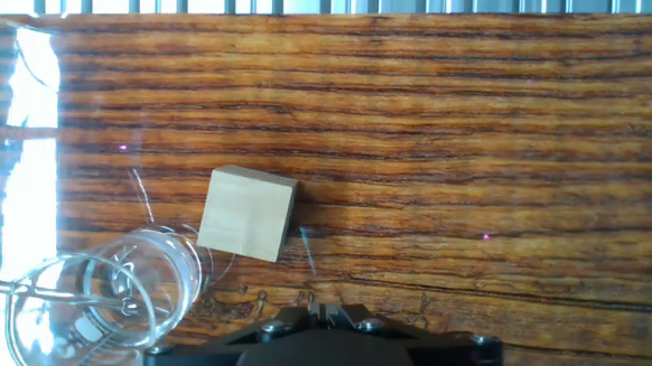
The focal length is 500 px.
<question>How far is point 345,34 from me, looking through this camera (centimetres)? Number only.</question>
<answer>41.4</answer>
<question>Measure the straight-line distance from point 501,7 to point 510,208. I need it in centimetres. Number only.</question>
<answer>16.5</answer>
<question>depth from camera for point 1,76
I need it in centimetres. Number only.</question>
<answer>42.0</answer>
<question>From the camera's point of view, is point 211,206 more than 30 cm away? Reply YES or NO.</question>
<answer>YES</answer>
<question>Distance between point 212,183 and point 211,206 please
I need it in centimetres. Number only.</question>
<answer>1.7</answer>
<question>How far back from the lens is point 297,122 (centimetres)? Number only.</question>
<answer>41.9</answer>
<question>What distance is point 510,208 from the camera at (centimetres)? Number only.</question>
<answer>41.7</answer>
